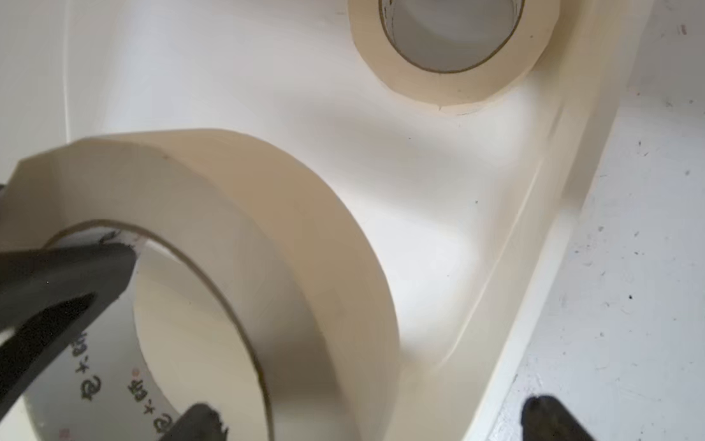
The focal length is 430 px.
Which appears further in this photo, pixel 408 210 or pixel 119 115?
pixel 119 115

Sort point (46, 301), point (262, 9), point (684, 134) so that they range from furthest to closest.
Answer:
1. point (262, 9)
2. point (684, 134)
3. point (46, 301)

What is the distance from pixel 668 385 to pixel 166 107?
1.205 feet

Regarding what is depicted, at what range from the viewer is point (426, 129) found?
0.27 m

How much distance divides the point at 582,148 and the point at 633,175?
10.5 centimetres

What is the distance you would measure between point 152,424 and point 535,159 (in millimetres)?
237

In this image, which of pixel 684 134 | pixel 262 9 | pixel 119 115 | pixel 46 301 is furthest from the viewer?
pixel 119 115

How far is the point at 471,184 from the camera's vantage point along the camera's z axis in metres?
0.27

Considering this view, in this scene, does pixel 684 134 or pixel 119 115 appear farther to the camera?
pixel 119 115

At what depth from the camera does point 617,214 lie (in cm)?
25.6

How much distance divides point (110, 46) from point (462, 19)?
255mm

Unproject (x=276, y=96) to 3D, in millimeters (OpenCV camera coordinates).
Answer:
(-52, -81, 292)

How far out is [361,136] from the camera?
282mm

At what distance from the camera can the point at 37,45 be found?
282 mm

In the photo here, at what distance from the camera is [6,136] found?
0.28 meters

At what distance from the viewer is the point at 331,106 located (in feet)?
0.93

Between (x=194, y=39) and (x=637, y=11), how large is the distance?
26.8 centimetres

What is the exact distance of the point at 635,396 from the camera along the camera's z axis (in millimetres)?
263

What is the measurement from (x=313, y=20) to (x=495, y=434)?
279 millimetres

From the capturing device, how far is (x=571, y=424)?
3.37 inches

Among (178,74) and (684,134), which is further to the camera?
(178,74)

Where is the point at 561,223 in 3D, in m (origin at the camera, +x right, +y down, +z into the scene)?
(0.088, 0.001, 0.179)

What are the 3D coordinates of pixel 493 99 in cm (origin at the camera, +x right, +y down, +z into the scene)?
(8.2, -6.5, 24.1)
